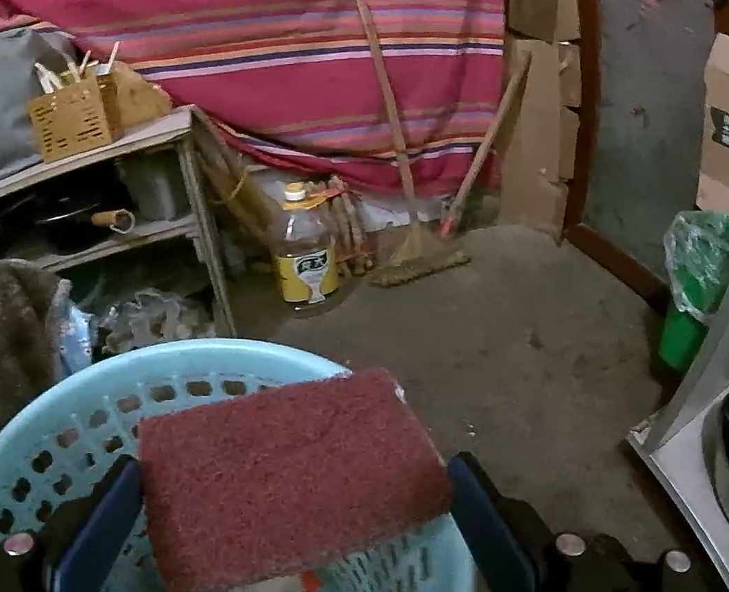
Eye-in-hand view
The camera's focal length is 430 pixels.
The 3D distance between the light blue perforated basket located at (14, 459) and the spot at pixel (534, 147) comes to 1.582 metres.
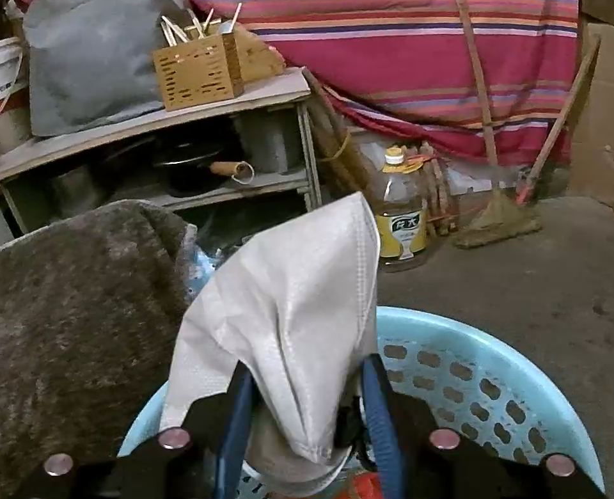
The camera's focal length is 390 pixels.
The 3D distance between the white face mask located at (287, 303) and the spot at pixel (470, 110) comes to 1.231 metres.
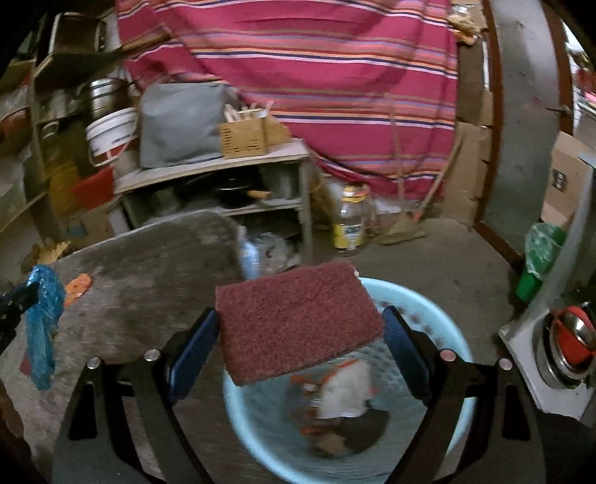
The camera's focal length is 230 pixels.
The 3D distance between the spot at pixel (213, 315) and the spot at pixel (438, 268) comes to 1.188 metres.
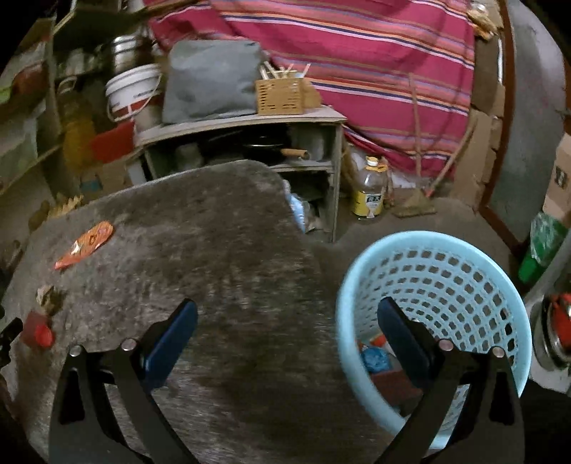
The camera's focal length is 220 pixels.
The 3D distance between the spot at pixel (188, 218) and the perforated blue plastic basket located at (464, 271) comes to 0.413 metres.
